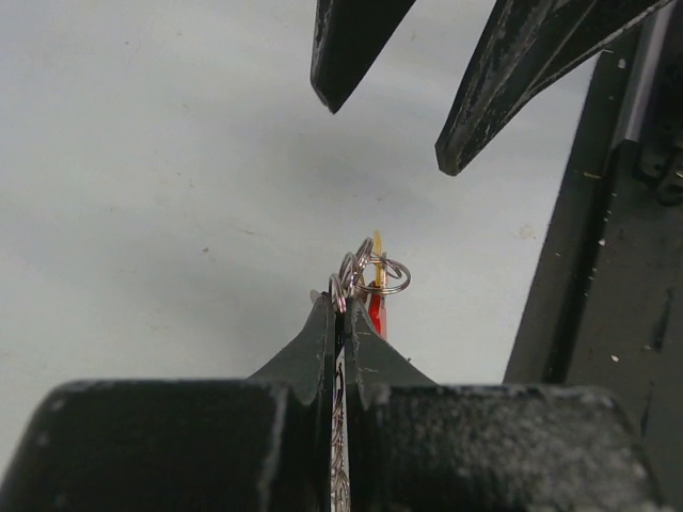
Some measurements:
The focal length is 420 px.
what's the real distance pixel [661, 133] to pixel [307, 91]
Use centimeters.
Around 30.0cm.
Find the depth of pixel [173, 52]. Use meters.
I'd say 0.372m.
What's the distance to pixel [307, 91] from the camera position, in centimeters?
The depth is 36.3cm.
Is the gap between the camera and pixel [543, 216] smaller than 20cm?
No.
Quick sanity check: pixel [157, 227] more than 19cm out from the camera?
Yes.
